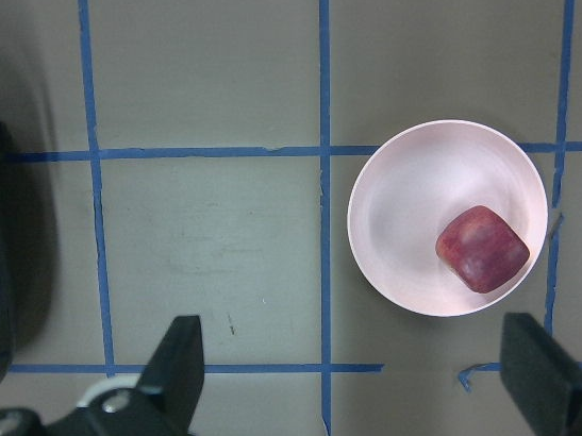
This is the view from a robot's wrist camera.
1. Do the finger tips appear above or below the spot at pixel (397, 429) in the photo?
The finger tips appear above the spot at pixel (397, 429) in the photo.
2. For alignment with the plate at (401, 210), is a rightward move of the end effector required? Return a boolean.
True
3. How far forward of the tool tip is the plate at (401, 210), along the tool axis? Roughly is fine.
Roughly 0.36 m ahead of the tips.
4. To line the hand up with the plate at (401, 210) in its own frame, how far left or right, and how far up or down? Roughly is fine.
The gripper should go 0.07 m right and 0.04 m down.
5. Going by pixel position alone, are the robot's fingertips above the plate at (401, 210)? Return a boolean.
False.
